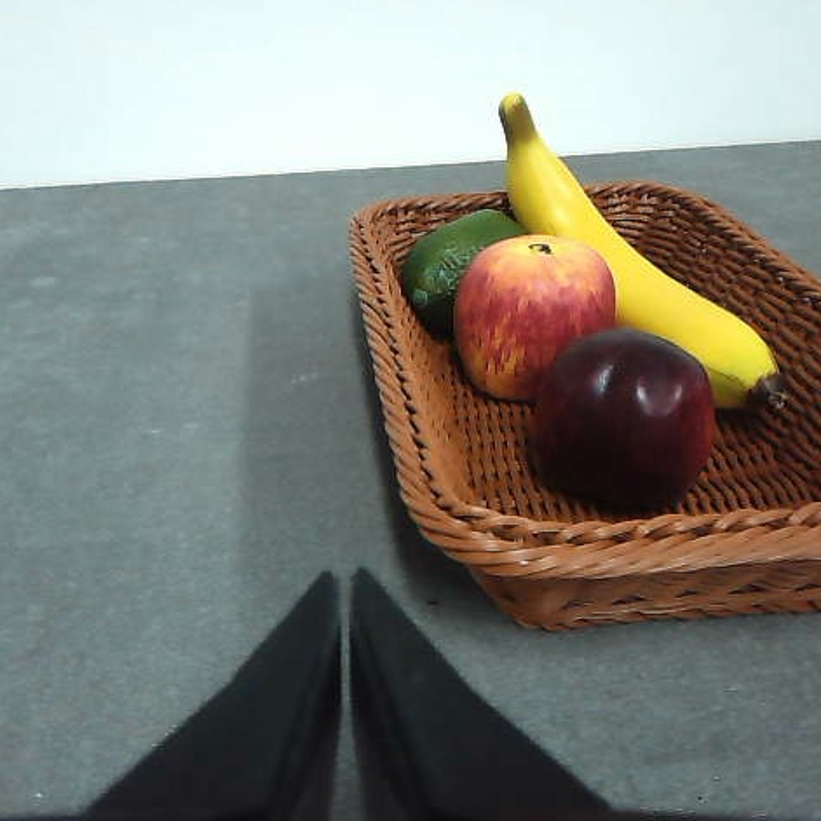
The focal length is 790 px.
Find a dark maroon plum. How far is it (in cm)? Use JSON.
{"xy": [624, 419], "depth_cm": 26.8}
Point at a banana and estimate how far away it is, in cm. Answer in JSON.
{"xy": [548, 197], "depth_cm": 40.3}
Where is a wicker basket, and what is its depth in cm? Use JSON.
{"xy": [780, 529], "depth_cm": 21.3}
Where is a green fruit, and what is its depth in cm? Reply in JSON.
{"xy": [443, 253], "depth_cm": 39.2}
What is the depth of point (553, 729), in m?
0.232
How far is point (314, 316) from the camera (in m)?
0.467
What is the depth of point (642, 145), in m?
0.731
